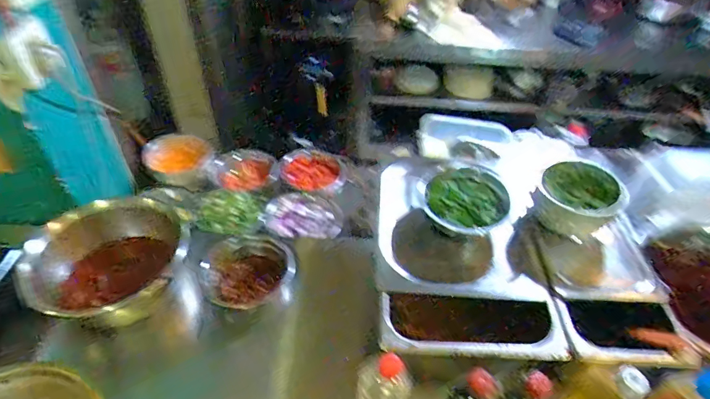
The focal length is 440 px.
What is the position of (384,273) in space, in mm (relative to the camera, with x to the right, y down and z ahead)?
(47, 117, 692)

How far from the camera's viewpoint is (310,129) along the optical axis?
7.118ft

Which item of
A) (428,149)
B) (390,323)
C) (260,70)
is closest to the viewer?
(390,323)

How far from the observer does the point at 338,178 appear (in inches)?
44.26

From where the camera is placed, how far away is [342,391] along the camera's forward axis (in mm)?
666

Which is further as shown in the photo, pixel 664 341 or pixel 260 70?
pixel 260 70

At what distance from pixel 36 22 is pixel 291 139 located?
136.2cm

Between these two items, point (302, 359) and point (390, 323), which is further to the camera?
point (302, 359)

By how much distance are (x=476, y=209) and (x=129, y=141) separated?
5.200ft

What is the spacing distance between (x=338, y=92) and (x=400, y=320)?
1634 millimetres

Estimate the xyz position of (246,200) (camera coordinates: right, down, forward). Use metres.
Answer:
(-0.258, 0.002, 1.038)

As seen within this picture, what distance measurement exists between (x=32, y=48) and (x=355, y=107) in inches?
60.53

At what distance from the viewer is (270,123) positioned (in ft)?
6.89

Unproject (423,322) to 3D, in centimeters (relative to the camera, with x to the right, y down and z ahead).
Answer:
(10.2, 18.5, 65.9)

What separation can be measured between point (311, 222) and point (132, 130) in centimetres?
119.4

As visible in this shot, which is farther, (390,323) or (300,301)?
(300,301)

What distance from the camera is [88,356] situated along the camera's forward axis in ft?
2.64

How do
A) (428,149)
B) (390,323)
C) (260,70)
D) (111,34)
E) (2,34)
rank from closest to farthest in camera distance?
(390,323)
(2,34)
(428,149)
(111,34)
(260,70)

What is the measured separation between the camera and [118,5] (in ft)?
5.36

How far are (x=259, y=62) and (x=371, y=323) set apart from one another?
63.88 inches

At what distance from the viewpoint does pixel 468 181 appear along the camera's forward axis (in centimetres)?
78.0

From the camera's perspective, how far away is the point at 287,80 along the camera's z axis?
6.683 ft

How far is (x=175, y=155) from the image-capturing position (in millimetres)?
1142
